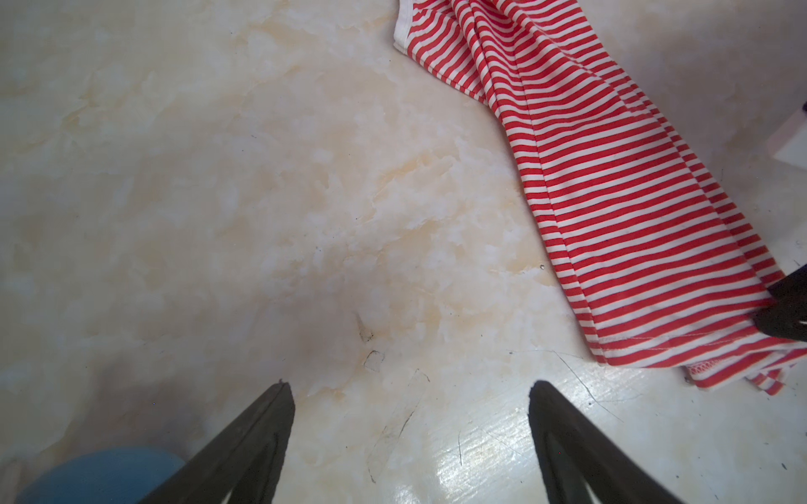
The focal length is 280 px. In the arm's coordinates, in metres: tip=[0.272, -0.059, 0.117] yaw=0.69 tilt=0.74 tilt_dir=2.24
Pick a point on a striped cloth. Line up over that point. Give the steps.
Striped cloth: pixel (665, 266)
Where the gripper would land: (403, 365)
Error right in the image ≈ 0.194 m
Error up in the image ≈ 0.063 m
Image right, in the arm's axes = (cos(yaw), sin(yaw)) = (cos(0.69), sin(0.69)) = (0.771, 0.637)
Image up, in the arm's axes = (-sin(yaw), cos(yaw)) = (-0.637, 0.771)
Move = error right × image right + error up × image up = 0.194 × (0.771, 0.637) + 0.063 × (-0.637, 0.771) = (0.109, 0.172) m
New position = tip + move = (0.272, -0.059) + (0.109, 0.172) = (0.381, 0.113) m
Distance to move = √(0.109² + 0.172²) = 0.204 m
Lined up before the move (within 0.02 m)? 0.204 ≥ 0.02, so no
